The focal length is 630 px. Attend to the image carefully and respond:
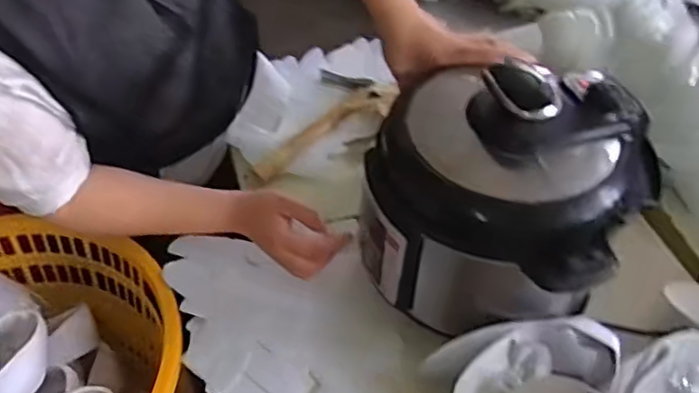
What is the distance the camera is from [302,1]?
1.167 m

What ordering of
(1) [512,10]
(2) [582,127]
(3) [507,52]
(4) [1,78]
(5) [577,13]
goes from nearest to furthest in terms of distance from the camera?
(4) [1,78]
(2) [582,127]
(3) [507,52]
(5) [577,13]
(1) [512,10]

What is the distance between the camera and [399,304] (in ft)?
2.240

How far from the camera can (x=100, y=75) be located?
62.3cm

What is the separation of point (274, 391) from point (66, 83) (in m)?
0.383

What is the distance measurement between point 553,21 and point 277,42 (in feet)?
1.815

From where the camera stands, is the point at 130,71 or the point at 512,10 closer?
the point at 130,71

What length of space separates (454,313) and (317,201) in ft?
0.866

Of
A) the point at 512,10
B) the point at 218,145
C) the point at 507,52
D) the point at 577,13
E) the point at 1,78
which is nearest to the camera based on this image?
the point at 1,78

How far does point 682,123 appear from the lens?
857mm

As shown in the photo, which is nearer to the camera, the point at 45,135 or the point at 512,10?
the point at 45,135

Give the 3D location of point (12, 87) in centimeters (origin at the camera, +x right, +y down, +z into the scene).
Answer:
(-30.4, -9.8, 55.2)

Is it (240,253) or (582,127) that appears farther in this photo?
(240,253)

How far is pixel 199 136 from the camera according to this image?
790 mm

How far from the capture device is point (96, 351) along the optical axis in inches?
32.28

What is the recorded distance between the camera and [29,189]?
2.089ft

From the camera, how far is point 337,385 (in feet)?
2.213

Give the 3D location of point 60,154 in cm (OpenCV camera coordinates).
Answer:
(-30.0, -4.4, 63.5)

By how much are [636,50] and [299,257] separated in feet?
1.875

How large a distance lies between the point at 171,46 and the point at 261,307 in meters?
0.310

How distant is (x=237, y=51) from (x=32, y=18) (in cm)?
24.0

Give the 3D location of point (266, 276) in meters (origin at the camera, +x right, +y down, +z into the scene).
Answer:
(-0.102, 0.097, 0.761)

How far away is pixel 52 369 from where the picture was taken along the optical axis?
2.344 ft
